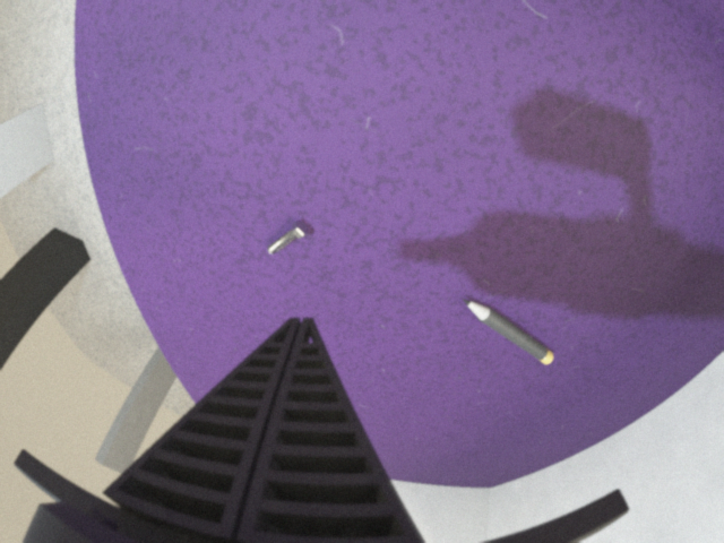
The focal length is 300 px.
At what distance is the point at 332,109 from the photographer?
121mm

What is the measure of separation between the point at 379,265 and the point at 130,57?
0.20 m

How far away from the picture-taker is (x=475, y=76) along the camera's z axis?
9.9cm

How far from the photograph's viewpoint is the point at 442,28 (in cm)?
8.9

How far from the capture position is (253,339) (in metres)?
0.26

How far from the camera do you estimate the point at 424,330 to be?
0.671 ft

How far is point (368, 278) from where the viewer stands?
18.3 centimetres

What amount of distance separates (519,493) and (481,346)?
564 millimetres

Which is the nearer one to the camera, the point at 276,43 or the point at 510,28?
the point at 510,28

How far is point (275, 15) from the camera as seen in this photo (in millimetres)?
93

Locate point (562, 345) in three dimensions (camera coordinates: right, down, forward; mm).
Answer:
(158, 58, 191)

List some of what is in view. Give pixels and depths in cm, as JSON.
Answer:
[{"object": "bolt", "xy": [296, 231], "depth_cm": 15.7}, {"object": "pen", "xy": [510, 332], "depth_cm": 17.7}]

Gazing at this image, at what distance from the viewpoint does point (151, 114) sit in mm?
130

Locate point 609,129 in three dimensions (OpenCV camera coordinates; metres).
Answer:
(0.118, -0.068, 0.095)

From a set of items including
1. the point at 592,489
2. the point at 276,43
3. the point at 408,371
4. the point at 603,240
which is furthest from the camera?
the point at 592,489

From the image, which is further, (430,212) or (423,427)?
(423,427)

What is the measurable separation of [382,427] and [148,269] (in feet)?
1.04

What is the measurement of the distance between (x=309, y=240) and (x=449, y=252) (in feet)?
0.27
